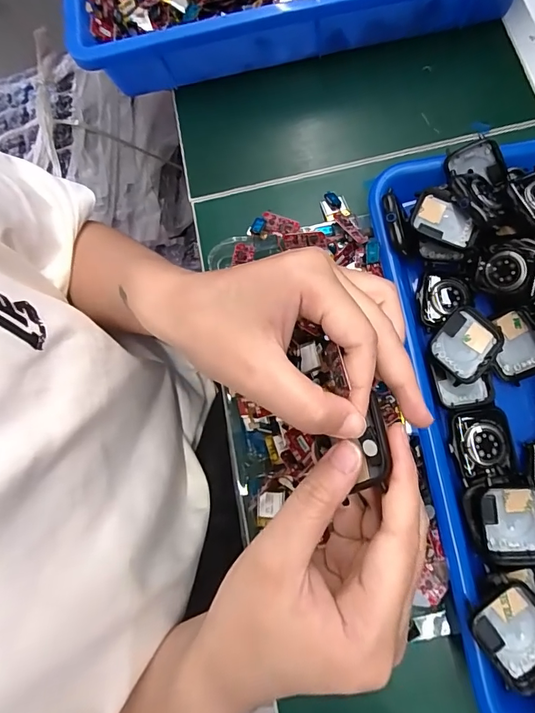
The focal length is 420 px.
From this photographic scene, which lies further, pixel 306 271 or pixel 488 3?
pixel 488 3

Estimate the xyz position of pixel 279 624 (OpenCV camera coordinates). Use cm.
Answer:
(0.7, 9.7, 18.5)

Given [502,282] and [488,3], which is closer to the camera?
[502,282]

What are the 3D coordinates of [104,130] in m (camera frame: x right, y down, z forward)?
(-0.278, -0.396, 0.709)

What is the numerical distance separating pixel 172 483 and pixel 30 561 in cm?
11.9

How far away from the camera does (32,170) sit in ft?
1.03

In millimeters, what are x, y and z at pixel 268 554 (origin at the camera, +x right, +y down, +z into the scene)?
(3, 75, 191)

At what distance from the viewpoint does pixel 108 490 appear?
27.3 centimetres

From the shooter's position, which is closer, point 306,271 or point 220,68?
point 306,271

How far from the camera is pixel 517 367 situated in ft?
0.84

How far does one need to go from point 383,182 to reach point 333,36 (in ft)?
0.47

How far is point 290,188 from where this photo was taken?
1.056ft

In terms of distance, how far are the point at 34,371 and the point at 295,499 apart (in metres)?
0.14

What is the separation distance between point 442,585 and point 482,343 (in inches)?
5.41

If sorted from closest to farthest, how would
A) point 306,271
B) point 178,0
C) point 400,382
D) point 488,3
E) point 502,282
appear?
point 306,271 < point 400,382 < point 502,282 < point 488,3 < point 178,0

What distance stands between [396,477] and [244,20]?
30.9cm

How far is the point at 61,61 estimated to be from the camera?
73.0cm

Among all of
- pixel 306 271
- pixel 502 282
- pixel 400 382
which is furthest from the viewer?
pixel 502 282

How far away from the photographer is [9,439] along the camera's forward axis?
0.22 metres

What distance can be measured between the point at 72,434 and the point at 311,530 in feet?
0.44

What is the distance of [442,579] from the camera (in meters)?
0.26

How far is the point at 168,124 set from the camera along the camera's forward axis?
813 mm

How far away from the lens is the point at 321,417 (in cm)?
17.6
